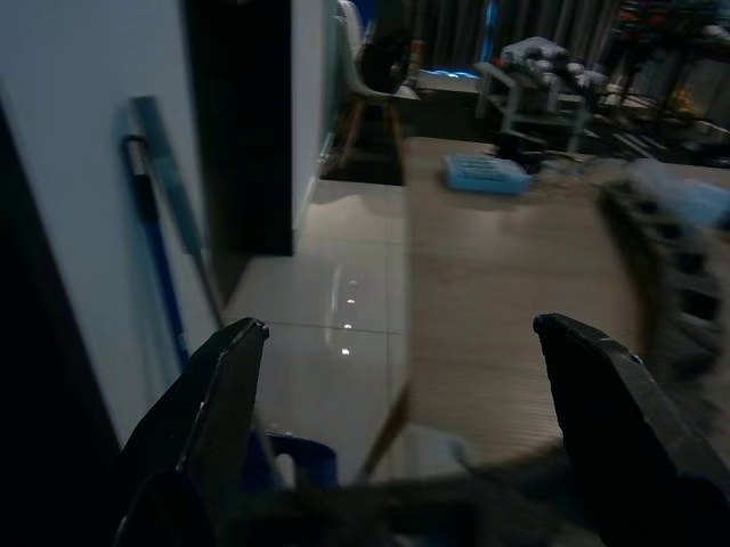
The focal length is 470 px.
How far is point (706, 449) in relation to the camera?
0.07m

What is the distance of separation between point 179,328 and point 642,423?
703 millimetres

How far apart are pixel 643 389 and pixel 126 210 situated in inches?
23.55

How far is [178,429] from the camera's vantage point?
69 mm

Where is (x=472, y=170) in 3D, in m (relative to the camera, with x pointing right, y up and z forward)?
(0.110, 0.111, 0.503)

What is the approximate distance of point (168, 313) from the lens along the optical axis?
667mm

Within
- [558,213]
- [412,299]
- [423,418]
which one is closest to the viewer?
[423,418]

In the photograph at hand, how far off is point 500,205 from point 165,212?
0.43 m

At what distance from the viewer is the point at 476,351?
281mm

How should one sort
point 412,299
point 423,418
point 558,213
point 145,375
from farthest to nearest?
point 145,375 → point 558,213 → point 412,299 → point 423,418

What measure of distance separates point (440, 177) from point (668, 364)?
31.5 cm

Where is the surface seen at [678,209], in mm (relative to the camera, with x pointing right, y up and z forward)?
(298, 62, 452)

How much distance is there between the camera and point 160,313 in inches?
26.49

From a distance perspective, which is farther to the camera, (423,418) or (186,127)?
(186,127)

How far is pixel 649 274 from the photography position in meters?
0.37

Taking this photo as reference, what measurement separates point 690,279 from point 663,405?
1.121 ft

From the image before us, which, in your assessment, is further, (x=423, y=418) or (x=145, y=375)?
(x=145, y=375)

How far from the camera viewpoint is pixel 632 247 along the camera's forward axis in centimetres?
41.3

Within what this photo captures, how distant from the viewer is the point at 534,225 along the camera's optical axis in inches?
17.37

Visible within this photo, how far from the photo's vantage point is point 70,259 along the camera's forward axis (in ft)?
1.49

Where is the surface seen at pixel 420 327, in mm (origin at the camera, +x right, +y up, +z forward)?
(32, -35, 301)

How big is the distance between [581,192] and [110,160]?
1.708ft

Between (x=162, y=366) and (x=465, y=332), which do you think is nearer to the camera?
(x=465, y=332)
